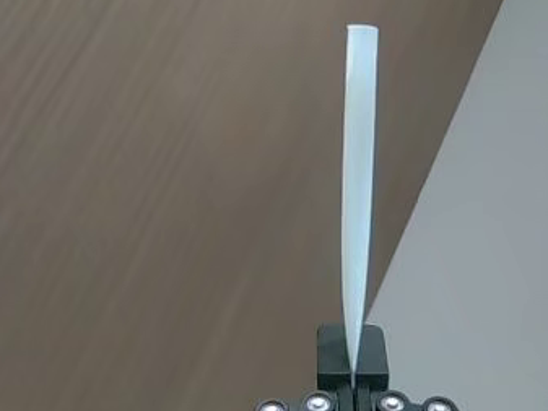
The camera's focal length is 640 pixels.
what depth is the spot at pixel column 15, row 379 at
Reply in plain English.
The spot at pixel column 15, row 379 sits 42.1 cm from the camera.
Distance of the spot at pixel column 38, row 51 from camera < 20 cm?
no
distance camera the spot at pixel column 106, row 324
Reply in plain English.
The photo places the spot at pixel column 106, row 324 at a depth of 47.1 cm.
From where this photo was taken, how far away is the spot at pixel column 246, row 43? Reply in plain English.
The camera depth at the spot at pixel column 246, row 43 is 49.6 cm.
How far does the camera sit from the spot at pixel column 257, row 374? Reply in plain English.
The spot at pixel column 257, row 374 has a depth from the camera of 63.7 cm.
